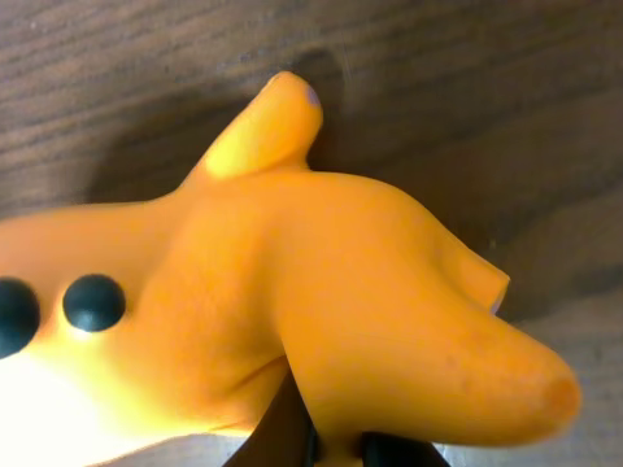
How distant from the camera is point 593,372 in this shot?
0.348 feet

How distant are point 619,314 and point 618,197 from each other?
0.03m

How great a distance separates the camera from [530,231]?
0.10 meters

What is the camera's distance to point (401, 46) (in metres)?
0.10

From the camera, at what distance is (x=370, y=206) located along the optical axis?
8.9cm

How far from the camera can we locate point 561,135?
0.10m

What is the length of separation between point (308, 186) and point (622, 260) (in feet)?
0.26

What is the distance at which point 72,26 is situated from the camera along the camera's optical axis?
0.13 m

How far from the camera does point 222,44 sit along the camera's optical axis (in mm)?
117

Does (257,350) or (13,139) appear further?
(13,139)

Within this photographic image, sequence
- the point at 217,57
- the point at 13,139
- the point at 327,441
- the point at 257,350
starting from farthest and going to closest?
the point at 13,139, the point at 217,57, the point at 257,350, the point at 327,441

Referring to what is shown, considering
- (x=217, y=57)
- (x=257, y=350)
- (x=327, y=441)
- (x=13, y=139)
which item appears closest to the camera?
(x=327, y=441)

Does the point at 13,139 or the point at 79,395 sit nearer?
the point at 79,395

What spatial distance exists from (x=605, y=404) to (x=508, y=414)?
6.3 cm

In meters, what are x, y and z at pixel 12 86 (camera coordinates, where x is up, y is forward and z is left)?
(0.046, 0.136, 0.093)

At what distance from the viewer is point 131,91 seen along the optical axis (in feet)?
0.41

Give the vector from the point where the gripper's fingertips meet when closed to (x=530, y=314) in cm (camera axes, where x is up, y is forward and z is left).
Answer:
(1.3, 1.3, -5.2)

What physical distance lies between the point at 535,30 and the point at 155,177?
4.33 inches

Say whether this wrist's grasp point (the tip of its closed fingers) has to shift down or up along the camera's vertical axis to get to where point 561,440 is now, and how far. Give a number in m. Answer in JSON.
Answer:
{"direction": "down", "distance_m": 0.023}

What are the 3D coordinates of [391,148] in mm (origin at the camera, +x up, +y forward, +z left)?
(22, 110, -21)

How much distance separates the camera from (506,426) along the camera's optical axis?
0.07 meters

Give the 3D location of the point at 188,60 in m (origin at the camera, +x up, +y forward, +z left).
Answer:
(0.049, 0.120, 0.034)

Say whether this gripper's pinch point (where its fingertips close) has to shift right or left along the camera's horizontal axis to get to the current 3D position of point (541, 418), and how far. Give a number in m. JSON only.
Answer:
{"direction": "right", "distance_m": 0.032}

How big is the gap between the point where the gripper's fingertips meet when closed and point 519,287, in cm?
5.5

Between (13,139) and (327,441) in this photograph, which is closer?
(327,441)

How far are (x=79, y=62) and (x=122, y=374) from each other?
94mm
